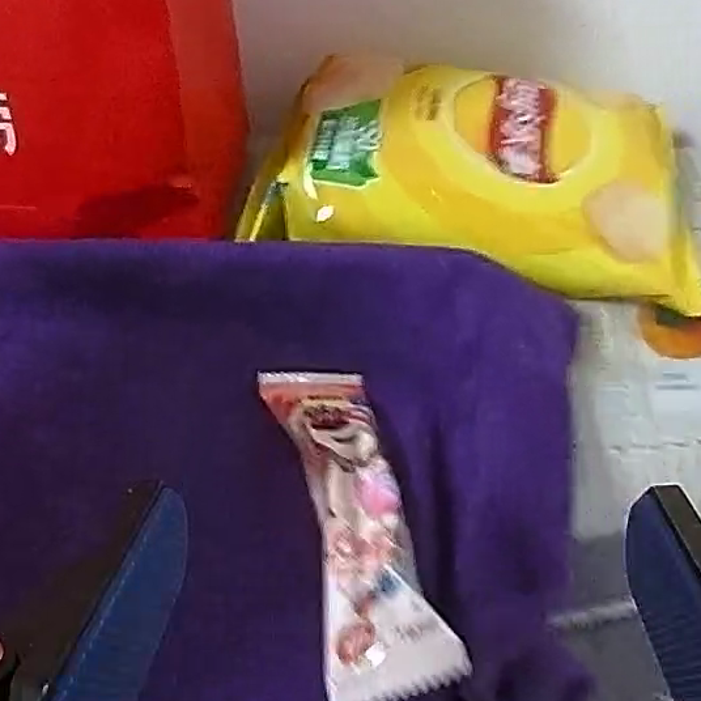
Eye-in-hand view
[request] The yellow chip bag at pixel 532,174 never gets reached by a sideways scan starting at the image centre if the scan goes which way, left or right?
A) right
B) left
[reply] B
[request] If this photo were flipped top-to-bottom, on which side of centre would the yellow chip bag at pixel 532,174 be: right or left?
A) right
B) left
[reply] A
